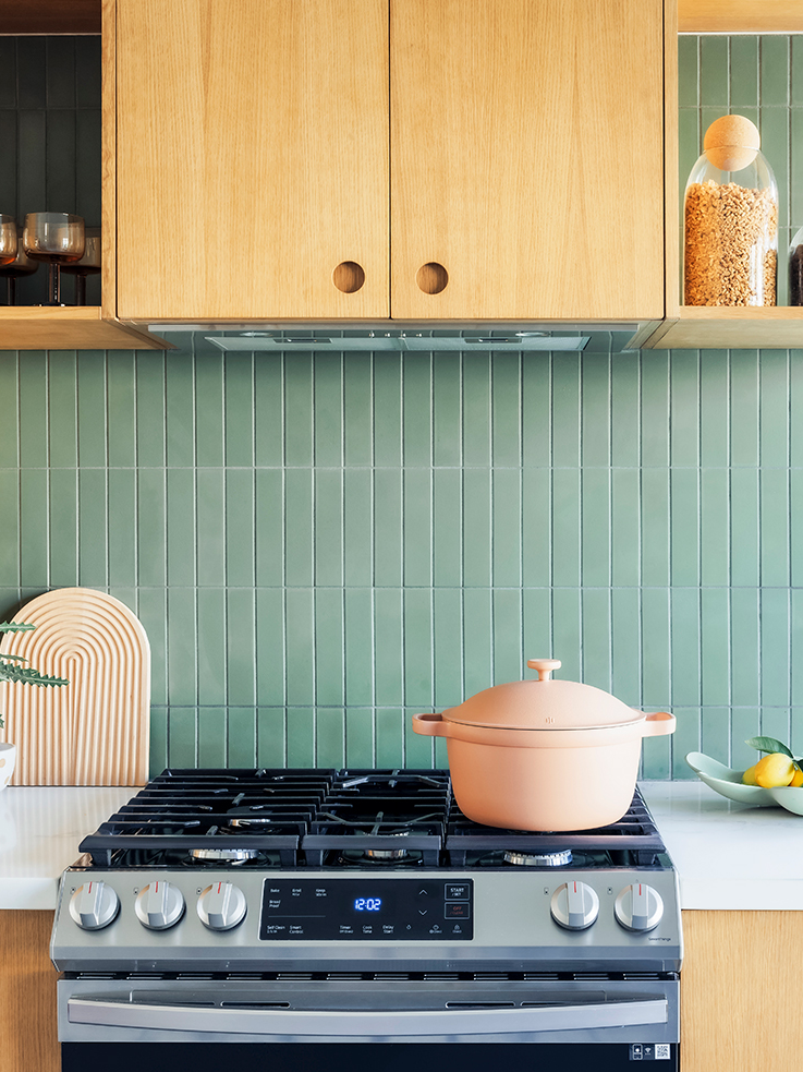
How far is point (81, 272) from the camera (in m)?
1.989
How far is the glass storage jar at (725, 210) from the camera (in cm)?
183.8
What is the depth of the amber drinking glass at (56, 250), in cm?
186.4
